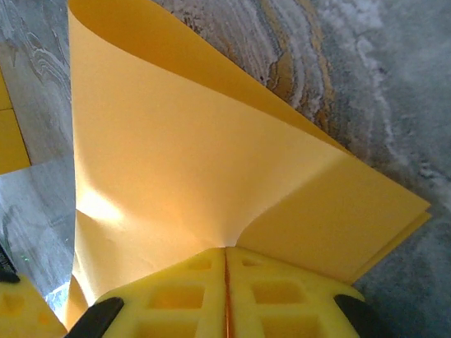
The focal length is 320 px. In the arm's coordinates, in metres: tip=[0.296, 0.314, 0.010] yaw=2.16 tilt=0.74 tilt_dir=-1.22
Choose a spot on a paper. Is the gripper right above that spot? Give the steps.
Paper: pixel (177, 174)
Spot straight below the gripper: (231, 262)
Error right in the image ≈ -0.014 m
Error up in the image ≈ 0.025 m
Image right, in the arm's axes = (cos(yaw), sin(yaw)) = (cos(2.16), sin(2.16)) = (-0.556, 0.831)
Image up, in the arm's axes = (-sin(yaw), cos(yaw)) = (-0.831, -0.556)
Move = error right × image right + error up × image up = -0.014 × (-0.556, 0.831) + 0.025 × (-0.831, -0.556) = (-0.013, -0.026) m
New position = tip + move = (0.296, 0.314) + (-0.013, -0.026) = (0.283, 0.288) m
Distance to move = √((-0.013)² + (-0.026)²) = 0.029 m
Lined up (within 0.02 m)? 0.029 ≥ 0.02, so no
